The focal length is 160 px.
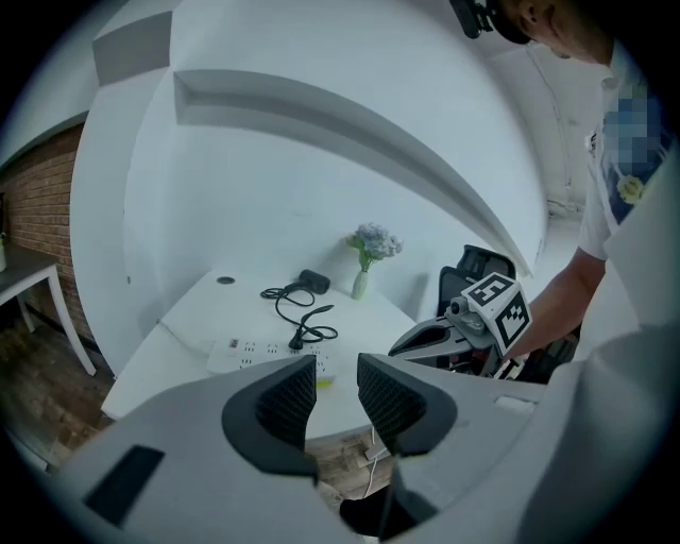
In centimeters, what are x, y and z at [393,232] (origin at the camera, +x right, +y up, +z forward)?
(28.8, 21.1, 82.8)

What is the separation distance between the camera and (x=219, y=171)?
0.481 metres

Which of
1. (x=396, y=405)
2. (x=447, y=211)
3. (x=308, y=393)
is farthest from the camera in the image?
(x=447, y=211)

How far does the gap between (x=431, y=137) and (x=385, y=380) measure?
958mm

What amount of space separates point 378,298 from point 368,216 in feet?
1.344

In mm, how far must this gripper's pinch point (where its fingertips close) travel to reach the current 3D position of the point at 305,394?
47

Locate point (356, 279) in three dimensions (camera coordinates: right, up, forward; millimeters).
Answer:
(70, -38, 685)

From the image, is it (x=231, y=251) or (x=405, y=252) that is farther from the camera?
(x=405, y=252)

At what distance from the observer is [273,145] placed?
1.702 feet

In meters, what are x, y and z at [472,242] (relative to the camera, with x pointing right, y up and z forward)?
(1.135, 0.245, 1.140)

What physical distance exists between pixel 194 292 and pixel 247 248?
10.68 inches

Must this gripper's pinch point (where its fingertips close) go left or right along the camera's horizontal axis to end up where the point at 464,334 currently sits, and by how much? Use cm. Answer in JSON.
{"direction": "right", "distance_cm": 15.4}

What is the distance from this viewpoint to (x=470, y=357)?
0.153 m

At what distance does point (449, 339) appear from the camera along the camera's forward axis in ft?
0.582

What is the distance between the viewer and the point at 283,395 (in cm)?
7.0

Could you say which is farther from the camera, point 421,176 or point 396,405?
point 421,176

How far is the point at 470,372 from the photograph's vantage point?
161 millimetres

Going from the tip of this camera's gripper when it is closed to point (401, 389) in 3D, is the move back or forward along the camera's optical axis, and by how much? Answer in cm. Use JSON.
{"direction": "back", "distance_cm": 5.0}

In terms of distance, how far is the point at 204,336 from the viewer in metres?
0.277

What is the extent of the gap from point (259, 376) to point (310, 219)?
0.661 meters

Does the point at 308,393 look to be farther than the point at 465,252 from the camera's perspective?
No

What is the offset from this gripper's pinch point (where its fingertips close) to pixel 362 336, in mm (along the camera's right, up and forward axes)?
(59, -139, 341)

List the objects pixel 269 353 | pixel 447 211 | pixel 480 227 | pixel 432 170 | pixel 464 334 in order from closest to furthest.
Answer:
pixel 464 334, pixel 269 353, pixel 432 170, pixel 447 211, pixel 480 227

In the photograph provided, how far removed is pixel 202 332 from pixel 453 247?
1.426 m

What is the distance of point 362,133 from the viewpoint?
2.001 feet

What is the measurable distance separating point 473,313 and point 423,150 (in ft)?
2.621

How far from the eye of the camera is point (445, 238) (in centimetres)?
99.5
